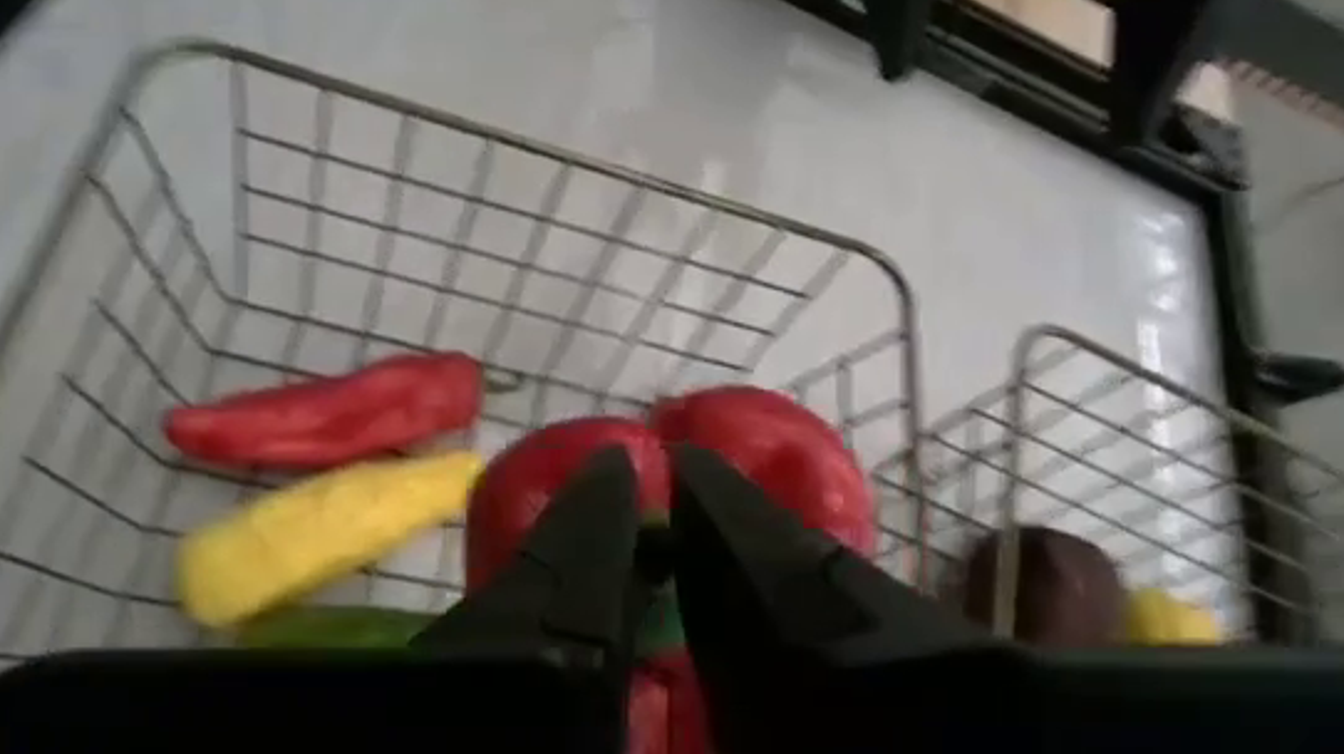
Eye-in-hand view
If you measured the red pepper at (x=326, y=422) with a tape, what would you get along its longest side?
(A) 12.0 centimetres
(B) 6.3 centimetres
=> A
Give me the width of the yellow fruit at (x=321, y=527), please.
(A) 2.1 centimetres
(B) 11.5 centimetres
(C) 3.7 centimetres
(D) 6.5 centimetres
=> C
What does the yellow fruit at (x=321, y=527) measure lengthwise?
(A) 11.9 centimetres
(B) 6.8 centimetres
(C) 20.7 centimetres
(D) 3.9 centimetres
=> A
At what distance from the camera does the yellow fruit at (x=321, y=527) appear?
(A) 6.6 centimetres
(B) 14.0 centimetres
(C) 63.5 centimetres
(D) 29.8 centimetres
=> D
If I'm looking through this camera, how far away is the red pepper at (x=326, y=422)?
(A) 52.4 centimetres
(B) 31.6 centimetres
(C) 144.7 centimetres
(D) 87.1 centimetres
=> B
